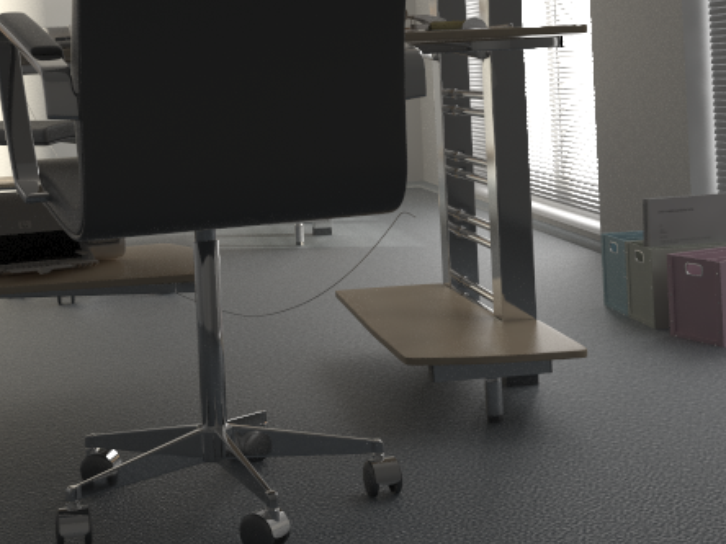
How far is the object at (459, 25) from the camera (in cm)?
284.8
